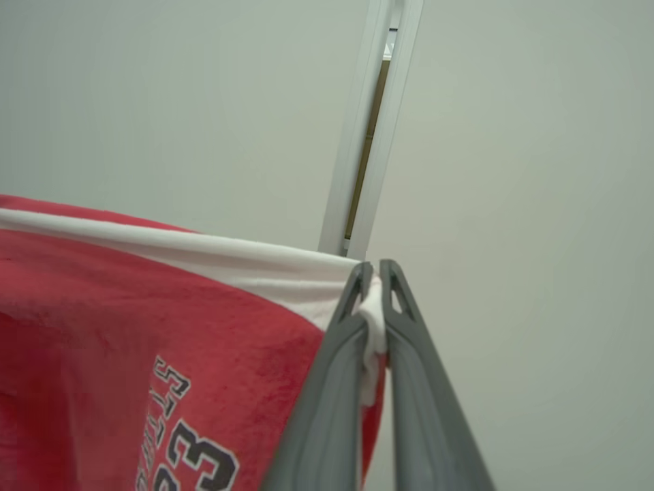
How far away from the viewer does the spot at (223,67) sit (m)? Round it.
0.61 meters

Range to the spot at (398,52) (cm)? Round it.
50 centimeters

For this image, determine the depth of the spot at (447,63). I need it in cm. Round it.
48 centimeters

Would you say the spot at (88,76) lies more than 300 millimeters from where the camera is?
yes

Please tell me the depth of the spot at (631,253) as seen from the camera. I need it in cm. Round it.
41 centimeters

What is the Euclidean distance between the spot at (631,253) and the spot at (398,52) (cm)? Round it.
44 centimeters

